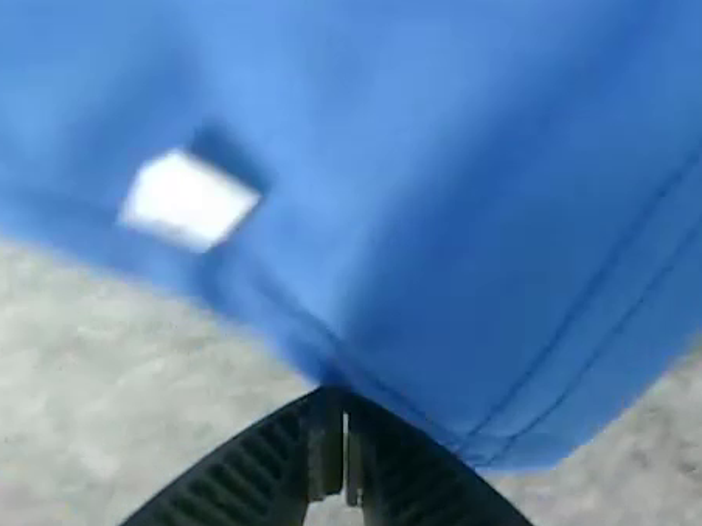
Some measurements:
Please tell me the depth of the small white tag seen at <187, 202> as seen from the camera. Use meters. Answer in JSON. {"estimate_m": 0.12}
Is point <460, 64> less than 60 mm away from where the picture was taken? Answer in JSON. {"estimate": false}
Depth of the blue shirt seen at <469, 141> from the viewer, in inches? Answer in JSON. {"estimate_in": 4}
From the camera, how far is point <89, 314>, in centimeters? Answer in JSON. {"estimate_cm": 15}
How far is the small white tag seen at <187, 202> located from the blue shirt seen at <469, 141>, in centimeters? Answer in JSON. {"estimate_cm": 5}
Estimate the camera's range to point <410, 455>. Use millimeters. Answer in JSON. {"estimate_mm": 110}
